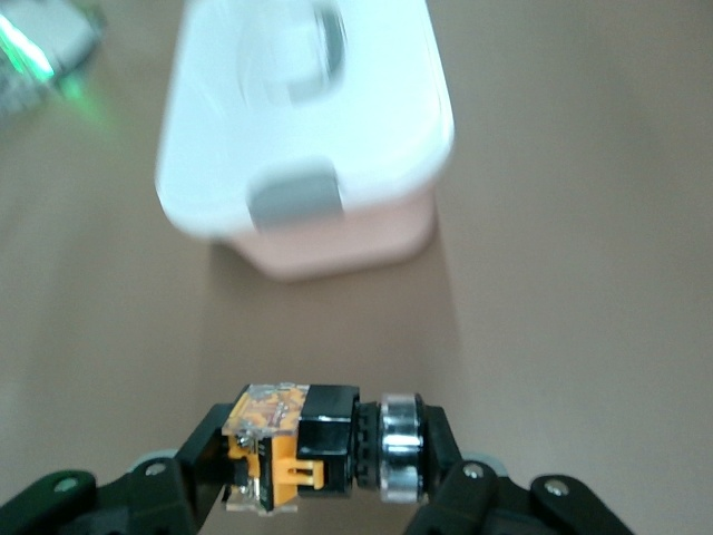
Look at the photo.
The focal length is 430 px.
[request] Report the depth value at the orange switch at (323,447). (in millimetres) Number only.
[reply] 128
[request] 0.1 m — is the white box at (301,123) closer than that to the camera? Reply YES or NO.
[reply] NO
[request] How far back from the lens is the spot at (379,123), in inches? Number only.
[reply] 12.0
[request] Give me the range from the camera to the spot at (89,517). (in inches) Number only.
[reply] 4.0
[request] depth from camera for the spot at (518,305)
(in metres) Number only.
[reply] 0.390
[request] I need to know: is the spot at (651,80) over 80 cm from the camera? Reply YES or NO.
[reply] NO
